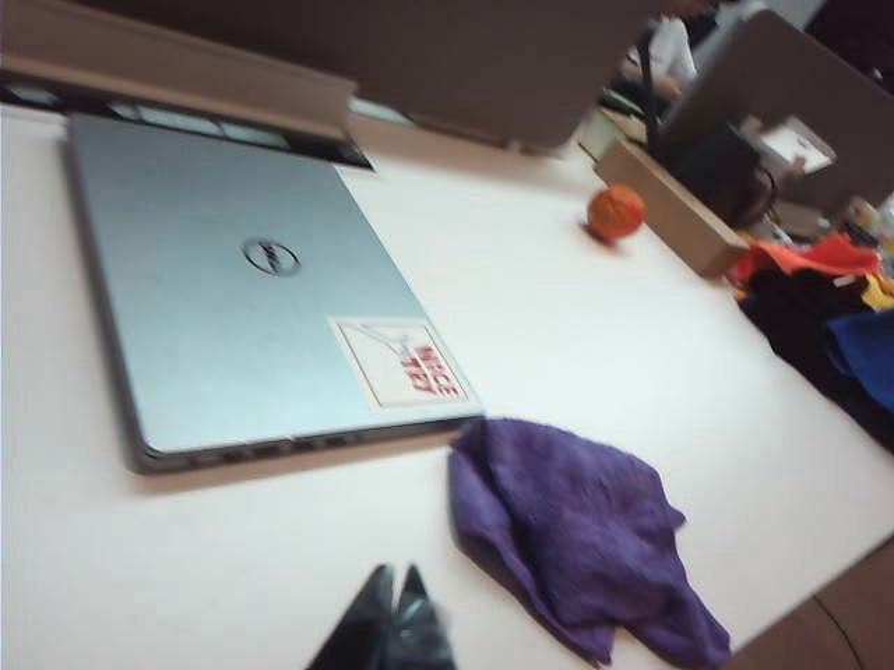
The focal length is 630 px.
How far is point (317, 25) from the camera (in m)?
0.70
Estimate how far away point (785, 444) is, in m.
0.69
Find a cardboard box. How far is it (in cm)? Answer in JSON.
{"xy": [690, 229], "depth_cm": 101.2}
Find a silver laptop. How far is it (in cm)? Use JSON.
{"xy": [271, 334], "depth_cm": 41.3}
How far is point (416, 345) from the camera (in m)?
0.48
